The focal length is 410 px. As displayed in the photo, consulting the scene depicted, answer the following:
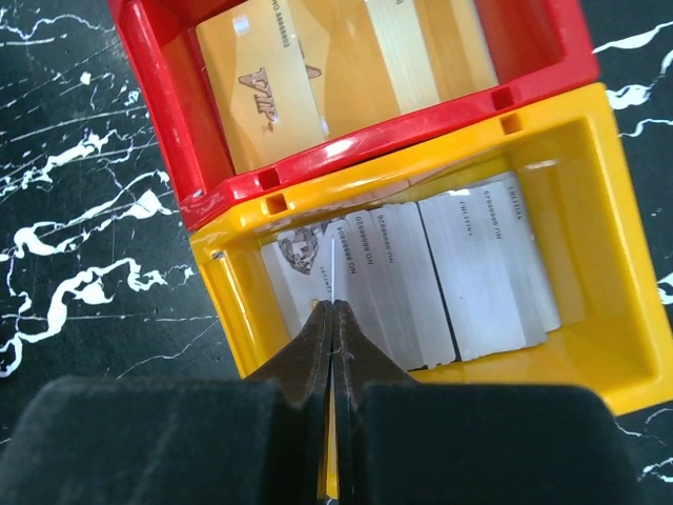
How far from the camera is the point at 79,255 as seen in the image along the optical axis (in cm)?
24.2

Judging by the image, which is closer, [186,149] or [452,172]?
[186,149]

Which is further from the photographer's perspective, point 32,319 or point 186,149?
point 32,319

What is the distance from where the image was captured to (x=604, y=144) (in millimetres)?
144

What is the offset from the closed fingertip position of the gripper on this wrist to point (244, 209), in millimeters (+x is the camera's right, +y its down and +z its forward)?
(-33, -37, 4)

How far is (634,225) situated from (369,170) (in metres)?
0.097

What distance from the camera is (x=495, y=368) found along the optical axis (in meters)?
0.201

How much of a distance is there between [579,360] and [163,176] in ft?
0.766

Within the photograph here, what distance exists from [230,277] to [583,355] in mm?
164

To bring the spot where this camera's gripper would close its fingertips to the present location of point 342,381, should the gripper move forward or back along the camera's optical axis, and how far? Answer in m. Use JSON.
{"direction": "back", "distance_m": 0.071}

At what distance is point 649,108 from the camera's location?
216mm

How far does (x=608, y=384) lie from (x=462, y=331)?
0.224 feet

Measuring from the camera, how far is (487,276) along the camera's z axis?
208mm

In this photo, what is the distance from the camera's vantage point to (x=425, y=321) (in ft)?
0.694

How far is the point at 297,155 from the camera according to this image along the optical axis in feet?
0.496

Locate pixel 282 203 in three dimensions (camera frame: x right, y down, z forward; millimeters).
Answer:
(-21, -20, 155)

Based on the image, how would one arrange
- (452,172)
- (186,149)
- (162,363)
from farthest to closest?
1. (162,363)
2. (452,172)
3. (186,149)

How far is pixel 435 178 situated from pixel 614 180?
0.080 m

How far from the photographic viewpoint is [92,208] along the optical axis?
240 mm

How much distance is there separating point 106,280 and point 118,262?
0.013 m

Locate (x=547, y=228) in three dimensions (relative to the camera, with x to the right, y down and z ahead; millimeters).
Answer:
(104, -14, 203)

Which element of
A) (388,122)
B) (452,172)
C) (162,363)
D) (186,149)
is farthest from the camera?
(162,363)

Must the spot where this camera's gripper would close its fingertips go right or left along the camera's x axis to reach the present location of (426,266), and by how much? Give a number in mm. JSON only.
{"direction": "right", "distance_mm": 47}

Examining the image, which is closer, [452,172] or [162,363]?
[452,172]

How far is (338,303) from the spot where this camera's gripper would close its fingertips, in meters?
0.008

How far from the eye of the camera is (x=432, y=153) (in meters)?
0.148

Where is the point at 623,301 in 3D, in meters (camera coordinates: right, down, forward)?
(0.109, 0.017, 0.155)
